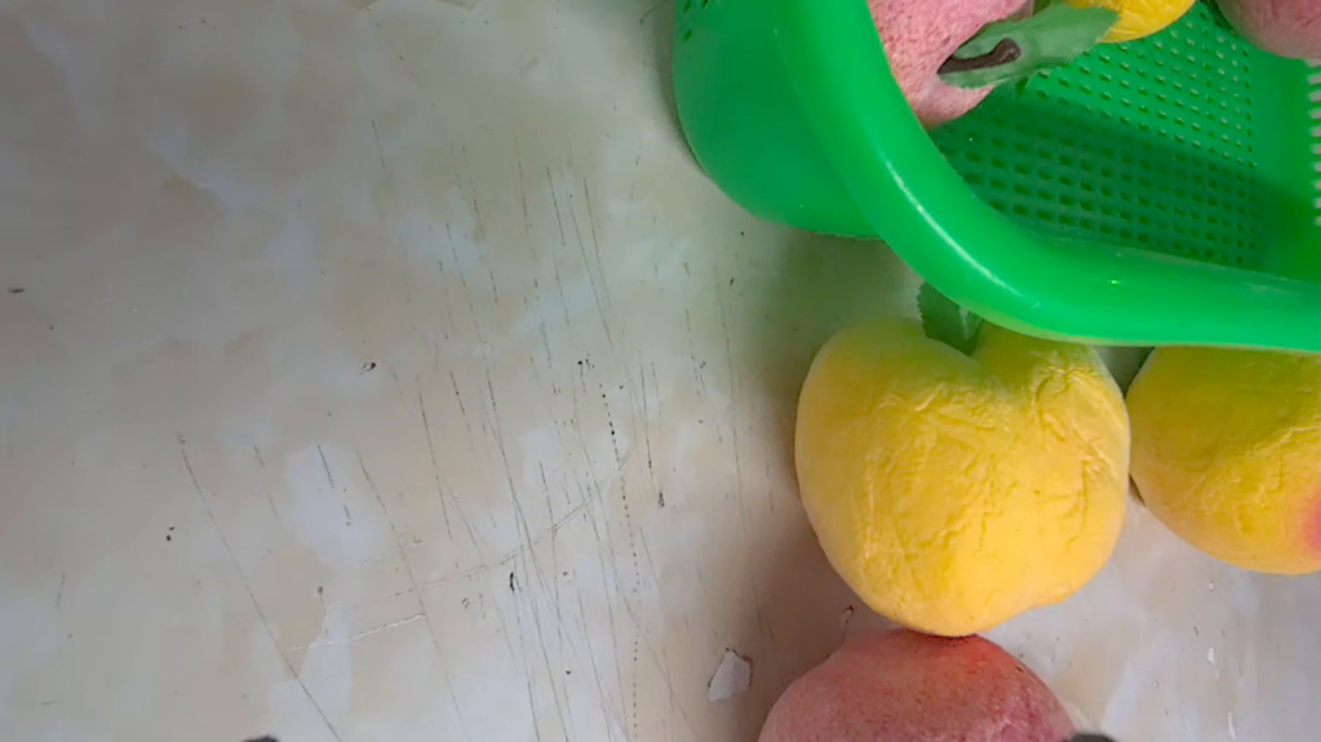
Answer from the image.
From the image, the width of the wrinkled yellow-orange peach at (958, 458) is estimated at 7cm.
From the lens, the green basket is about 34cm away.
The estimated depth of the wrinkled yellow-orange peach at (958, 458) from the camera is 18cm.
